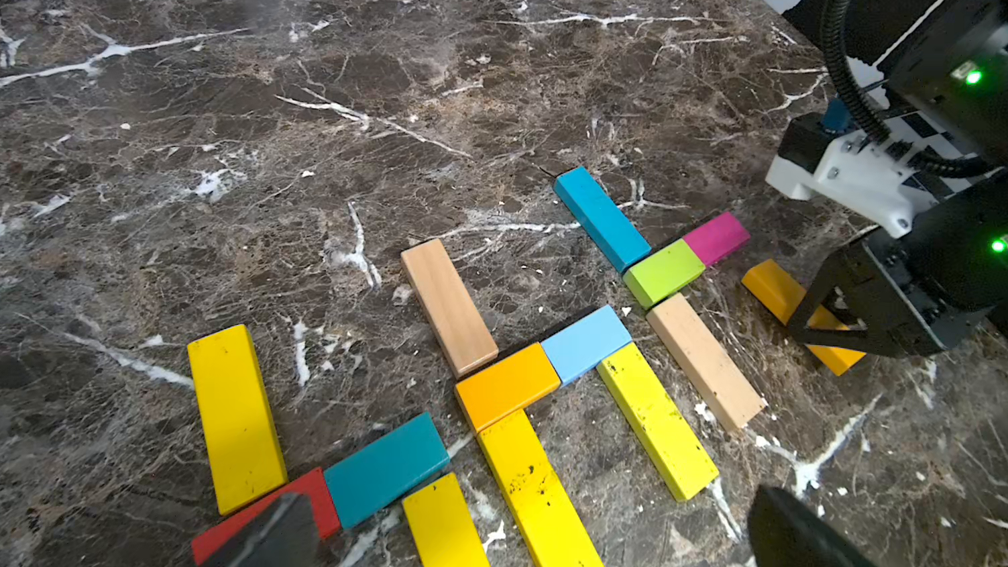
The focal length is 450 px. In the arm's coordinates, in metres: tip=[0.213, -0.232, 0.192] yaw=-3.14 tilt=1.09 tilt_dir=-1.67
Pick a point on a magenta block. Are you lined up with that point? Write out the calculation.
Magenta block: pixel (717, 237)
Where the gripper would land, going straight down: (462, 555)
Error right in the picture ~ 0.194 m
Error up in the picture ~ 0.211 m
Picture right, in the arm's axes = (cos(yaw), sin(yaw)) = (cos(-3.14), sin(-3.14)) = (-1.000, -0.002)
Picture up, in the arm's axes = (-sin(yaw), cos(yaw)) = (0.002, -1.000)
Move = error right * picture right + error up * picture up = 0.194 * (-1.000, -0.002) + 0.211 * (0.002, -1.000) = (-0.194, -0.211) m
Goal = tip + move = (0.213, -0.232) + (-0.194, -0.211) = (0.019, -0.443) m
Length of the move = sqrt((-0.194)**2 + (-0.211)**2) = 0.287 m
Lined up (within 0.02 m)? 0.287 >= 0.02, so no
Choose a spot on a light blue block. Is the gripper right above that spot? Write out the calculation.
Light blue block: pixel (574, 349)
Where the gripper would land, going straight down: (462, 555)
Error right in the picture ~ 0.065 m
Error up in the picture ~ 0.108 m
Picture right, in the arm's axes = (cos(yaw), sin(yaw)) = (cos(-3.14), sin(-3.14)) = (-1.000, -0.002)
Picture up, in the arm's axes = (-sin(yaw), cos(yaw)) = (0.002, -1.000)
Move = error right * picture right + error up * picture up = 0.065 * (-1.000, -0.002) + 0.108 * (0.002, -1.000) = (-0.065, -0.108) m
Goal = tip + move = (0.213, -0.232) + (-0.065, -0.108) = (0.148, -0.340) m
Length of the move = sqrt((-0.065)**2 + (-0.108)**2) = 0.126 m
Lined up (within 0.02 m)? 0.126 >= 0.02, so no
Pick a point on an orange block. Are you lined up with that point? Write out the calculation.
Orange block: pixel (766, 279)
Where the gripper would land, going straight down: (462, 555)
Error right in the picture ~ 0.223 m
Error up in the picture ~ 0.173 m
Picture right, in the arm's axes = (cos(yaw), sin(yaw)) = (cos(-3.14), sin(-3.14)) = (-1.000, -0.002)
Picture up, in the arm's axes = (-sin(yaw), cos(yaw)) = (0.002, -1.000)
Move = error right * picture right + error up * picture up = 0.223 * (-1.000, -0.002) + 0.173 * (0.002, -1.000) = (-0.223, -0.173) m
Goal = tip + move = (0.213, -0.232) + (-0.223, -0.173) = (-0.010, -0.405) m
Length of the move = sqrt((-0.223)**2 + (-0.173)**2) = 0.282 m
Lined up (within 0.02 m)? 0.282 >= 0.02, so no
